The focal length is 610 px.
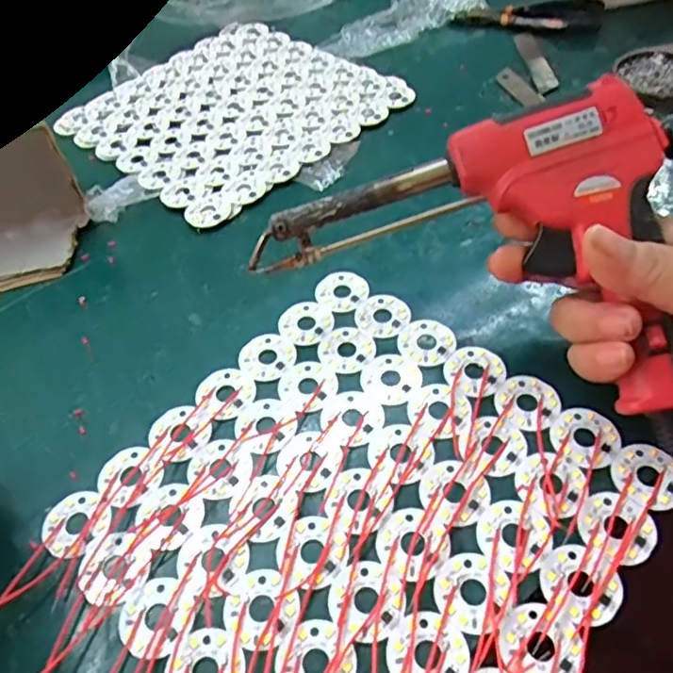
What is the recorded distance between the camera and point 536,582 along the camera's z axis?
0.251m

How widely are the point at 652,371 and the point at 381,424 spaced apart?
124 mm

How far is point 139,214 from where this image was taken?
0.425m

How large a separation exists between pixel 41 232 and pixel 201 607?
0.922 ft

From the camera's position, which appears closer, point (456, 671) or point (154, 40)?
point (456, 671)

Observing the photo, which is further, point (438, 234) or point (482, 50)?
point (482, 50)

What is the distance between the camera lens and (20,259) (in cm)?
40.1

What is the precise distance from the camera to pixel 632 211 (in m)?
0.271

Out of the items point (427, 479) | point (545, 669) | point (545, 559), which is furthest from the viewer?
point (427, 479)

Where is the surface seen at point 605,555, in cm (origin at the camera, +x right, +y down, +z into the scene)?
(11.2, 9.2, 25.5)

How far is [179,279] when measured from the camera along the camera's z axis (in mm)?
383

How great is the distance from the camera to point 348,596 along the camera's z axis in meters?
0.252

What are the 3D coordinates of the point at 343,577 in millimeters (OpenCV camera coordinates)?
(3, 101, 257)

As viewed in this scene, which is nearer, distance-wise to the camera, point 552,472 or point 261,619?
point 261,619

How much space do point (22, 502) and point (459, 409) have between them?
21.7 cm

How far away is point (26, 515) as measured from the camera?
11.37 inches

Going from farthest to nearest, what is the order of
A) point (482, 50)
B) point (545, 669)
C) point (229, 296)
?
point (482, 50) > point (229, 296) > point (545, 669)

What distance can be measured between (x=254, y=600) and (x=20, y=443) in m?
0.153

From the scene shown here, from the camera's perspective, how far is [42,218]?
0.413 metres

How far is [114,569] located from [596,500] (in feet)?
0.704

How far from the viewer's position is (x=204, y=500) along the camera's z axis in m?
0.285

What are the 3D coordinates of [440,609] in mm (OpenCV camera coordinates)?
(42, 110, 246)

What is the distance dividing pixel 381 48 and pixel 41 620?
0.505 metres
